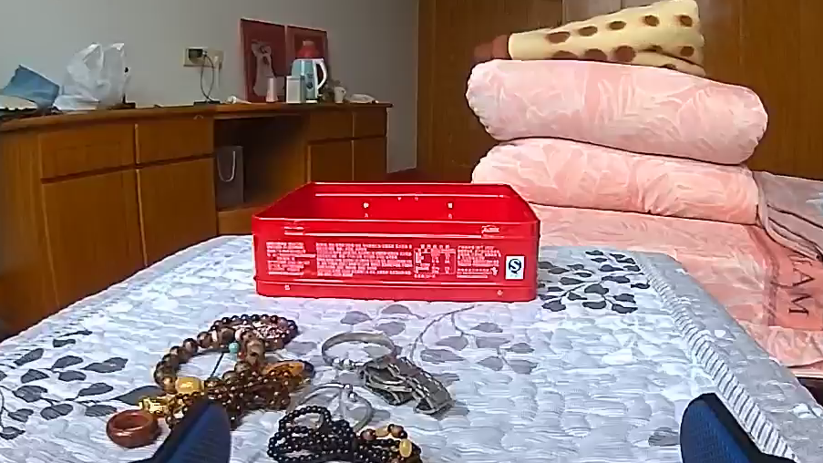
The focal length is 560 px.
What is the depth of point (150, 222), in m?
1.711
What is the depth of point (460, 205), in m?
0.670
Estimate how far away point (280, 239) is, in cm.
44.8
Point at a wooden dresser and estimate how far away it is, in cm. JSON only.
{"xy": [93, 197], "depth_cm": 148.2}
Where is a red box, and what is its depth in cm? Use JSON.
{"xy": [427, 241], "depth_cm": 45.1}
